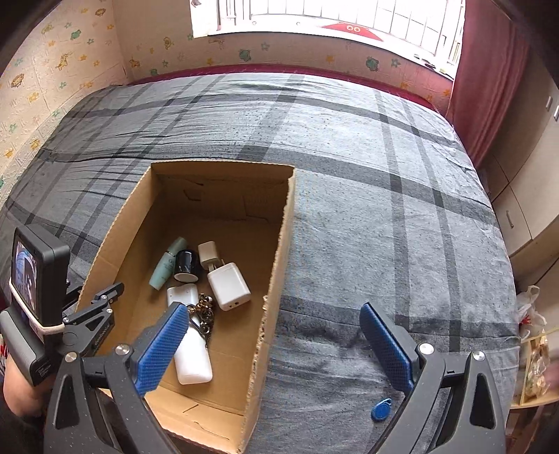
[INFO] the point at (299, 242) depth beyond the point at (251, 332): 7 centimeters.
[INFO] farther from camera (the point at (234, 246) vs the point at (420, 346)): The point at (234, 246).
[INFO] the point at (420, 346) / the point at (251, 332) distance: 22 centimeters.
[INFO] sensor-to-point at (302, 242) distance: 32 centimeters.
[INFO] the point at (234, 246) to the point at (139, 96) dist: 94 centimeters.
